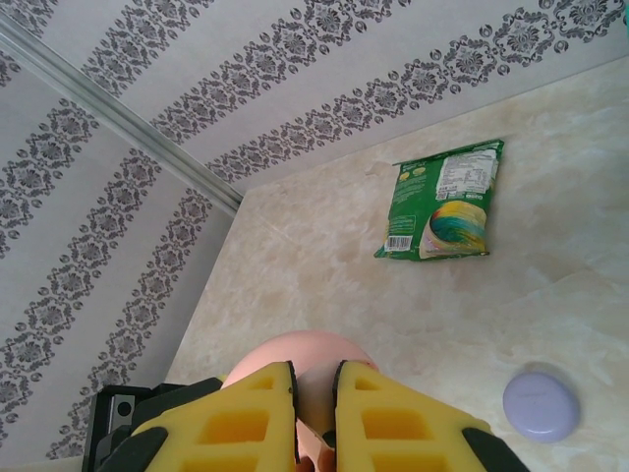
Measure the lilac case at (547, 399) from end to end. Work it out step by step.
Physical size ≈ 5.0 cm
Endpoints: (515, 428), (567, 383)
Size in the image = √((567 − 515)² + (428 − 383)²) = 69 px
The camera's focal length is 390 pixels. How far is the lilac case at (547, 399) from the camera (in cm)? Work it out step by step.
Distance = focal length × physical size / size in the image = 390 × 5.0 / 69 = 28.3 cm
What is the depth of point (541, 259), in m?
0.356
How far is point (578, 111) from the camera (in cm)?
41.1
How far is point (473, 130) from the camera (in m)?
0.500
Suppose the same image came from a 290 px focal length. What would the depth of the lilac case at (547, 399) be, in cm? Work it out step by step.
Distance = focal length × physical size / size in the image = 290 × 5.0 / 69 = 21.0 cm
